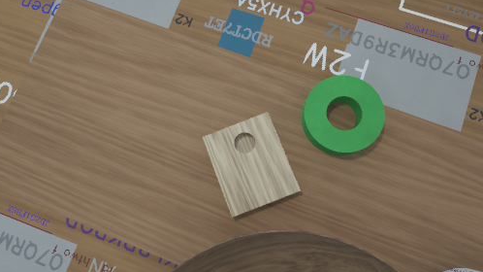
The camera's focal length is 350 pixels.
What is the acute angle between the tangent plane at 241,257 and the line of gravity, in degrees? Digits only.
43
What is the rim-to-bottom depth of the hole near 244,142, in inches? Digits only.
0.4
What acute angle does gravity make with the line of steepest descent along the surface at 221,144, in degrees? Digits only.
90
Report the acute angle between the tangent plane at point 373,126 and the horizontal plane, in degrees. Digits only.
0
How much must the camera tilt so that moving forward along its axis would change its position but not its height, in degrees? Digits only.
78
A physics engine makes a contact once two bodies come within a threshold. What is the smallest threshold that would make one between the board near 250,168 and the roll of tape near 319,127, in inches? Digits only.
1.0
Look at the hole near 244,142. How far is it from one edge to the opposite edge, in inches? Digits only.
0.8
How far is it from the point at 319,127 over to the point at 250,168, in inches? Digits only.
2.8
